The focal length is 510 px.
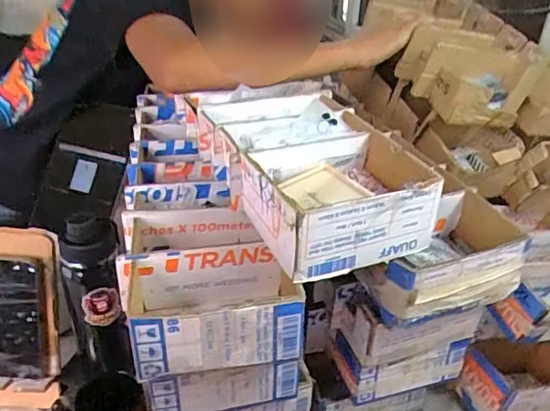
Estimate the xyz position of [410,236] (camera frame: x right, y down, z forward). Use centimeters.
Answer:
(13.2, 3.1, 50.0)

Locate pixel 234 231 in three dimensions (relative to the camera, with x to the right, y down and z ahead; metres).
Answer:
(-0.048, 0.031, 0.609)

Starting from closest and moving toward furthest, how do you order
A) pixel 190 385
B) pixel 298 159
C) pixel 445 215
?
1. pixel 190 385
2. pixel 298 159
3. pixel 445 215

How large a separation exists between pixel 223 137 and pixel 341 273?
0.208 metres

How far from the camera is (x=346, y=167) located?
0.591 metres

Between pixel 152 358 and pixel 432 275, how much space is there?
0.920ft

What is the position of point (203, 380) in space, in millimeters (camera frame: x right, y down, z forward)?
(-69, 170, 496)

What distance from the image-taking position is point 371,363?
60.8 centimetres

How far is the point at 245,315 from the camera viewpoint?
1.478 feet

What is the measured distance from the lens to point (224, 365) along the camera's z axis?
1.562ft

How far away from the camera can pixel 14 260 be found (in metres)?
0.686

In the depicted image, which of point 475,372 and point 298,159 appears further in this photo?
point 475,372

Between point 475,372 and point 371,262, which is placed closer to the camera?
point 371,262

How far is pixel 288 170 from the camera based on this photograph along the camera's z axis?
55.8 cm

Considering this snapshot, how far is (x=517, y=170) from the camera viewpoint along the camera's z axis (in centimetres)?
72.6

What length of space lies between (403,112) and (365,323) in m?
0.433

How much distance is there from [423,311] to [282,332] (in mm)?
165

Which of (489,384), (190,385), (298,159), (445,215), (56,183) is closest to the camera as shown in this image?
(190,385)

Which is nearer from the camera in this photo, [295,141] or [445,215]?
[295,141]

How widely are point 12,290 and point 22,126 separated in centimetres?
44.2

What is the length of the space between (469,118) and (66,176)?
715 millimetres

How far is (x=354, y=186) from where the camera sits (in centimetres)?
54.5

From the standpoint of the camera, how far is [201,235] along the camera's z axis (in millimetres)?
603
